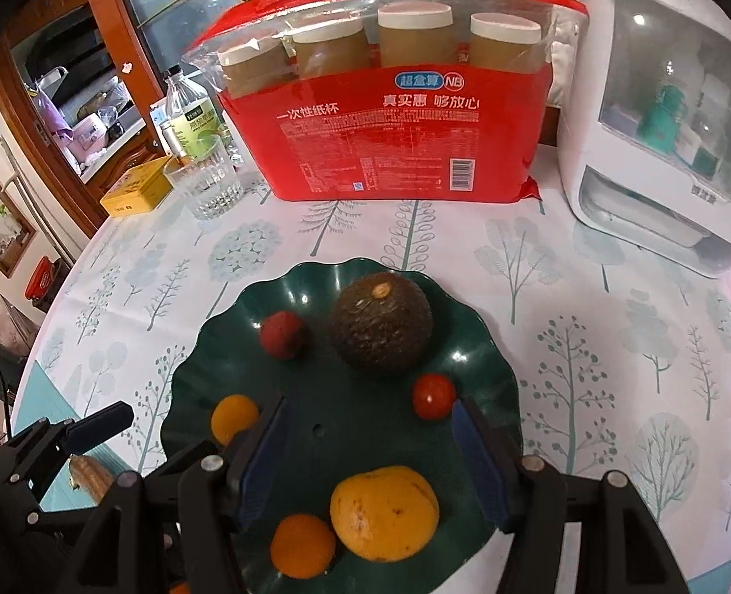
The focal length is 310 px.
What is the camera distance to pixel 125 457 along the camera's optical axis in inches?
7.66

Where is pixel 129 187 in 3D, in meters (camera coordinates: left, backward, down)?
(0.411, -0.406, -0.200)

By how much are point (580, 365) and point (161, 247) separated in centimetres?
47.5

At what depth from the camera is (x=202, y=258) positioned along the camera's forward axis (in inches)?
12.38

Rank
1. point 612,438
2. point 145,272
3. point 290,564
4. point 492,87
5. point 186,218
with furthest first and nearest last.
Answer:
point 186,218 > point 145,272 > point 492,87 > point 612,438 > point 290,564

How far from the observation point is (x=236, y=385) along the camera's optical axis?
0.699 feet

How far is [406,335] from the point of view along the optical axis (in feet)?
0.53

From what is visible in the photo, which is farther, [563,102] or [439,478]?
[563,102]

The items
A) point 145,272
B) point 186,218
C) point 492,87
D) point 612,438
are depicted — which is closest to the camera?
point 612,438

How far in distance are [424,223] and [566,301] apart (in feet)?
0.48

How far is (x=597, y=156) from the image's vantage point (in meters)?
0.18

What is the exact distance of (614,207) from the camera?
0.739ft

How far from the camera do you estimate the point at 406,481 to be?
12.5cm

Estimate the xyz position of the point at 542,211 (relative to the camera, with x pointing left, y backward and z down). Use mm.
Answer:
(-179, -272, -90)

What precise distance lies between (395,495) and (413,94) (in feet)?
0.84

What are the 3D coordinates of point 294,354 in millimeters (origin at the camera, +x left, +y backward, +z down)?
(50, -211, 39)

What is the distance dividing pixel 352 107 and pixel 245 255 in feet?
0.58

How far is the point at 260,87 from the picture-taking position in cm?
20.5

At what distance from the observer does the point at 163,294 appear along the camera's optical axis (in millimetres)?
297

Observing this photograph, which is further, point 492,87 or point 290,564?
point 492,87

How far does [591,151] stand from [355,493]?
292 mm

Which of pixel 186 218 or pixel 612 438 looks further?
pixel 186 218

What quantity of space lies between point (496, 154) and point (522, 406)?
0.20 metres
